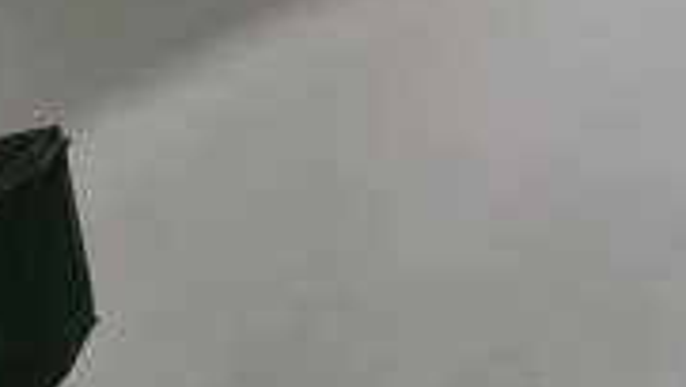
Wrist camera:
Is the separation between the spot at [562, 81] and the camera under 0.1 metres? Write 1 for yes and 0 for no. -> 0
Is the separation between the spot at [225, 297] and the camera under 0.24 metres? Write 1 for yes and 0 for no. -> 1
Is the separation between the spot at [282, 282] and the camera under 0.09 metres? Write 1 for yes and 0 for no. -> 0
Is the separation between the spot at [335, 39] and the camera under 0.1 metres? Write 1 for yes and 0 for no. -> 0
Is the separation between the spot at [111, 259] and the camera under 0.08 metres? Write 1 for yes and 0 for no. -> 0
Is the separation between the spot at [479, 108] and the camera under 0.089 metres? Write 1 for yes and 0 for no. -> 0
